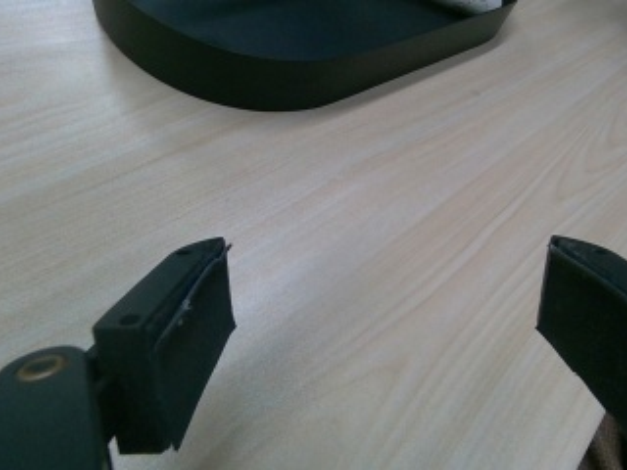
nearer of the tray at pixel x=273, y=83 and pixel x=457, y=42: the tray at pixel x=273, y=83
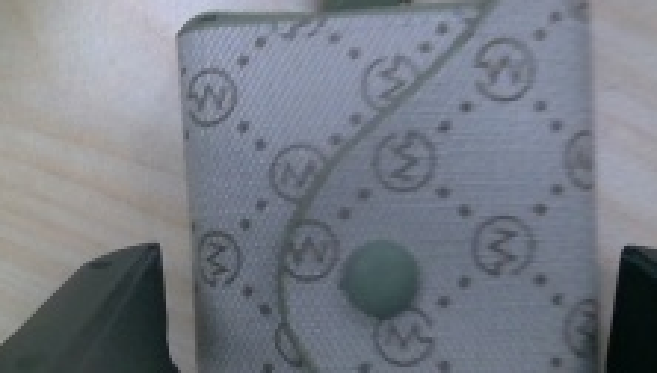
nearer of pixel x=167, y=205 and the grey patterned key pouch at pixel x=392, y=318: the grey patterned key pouch at pixel x=392, y=318
